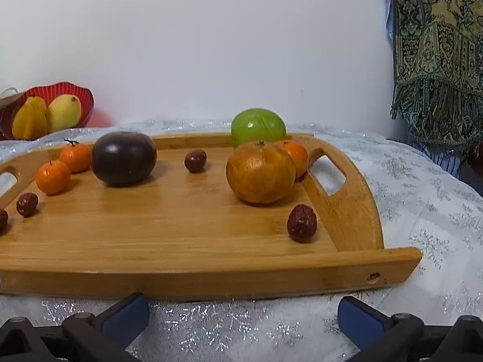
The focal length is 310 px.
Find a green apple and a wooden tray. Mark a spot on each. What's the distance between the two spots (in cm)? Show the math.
Green apple: pixel (253, 125), depth ≈ 28.9 cm
Wooden tray: pixel (176, 236), depth ≈ 20.7 cm
Difference in the image plane ≈ 11.9 cm
Depth difference = 28.9 - 20.7 = 8.2 cm
Distance = √(difference in the image plane² + depth difference²) = √(11.9² + 8.2²) = 14.5 cm
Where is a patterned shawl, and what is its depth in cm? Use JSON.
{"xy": [474, 56], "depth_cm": 49.2}
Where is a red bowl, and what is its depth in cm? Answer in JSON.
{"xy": [51, 89], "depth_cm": 57.2}
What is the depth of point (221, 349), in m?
0.142
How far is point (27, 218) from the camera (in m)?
0.223
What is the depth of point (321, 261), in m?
0.155
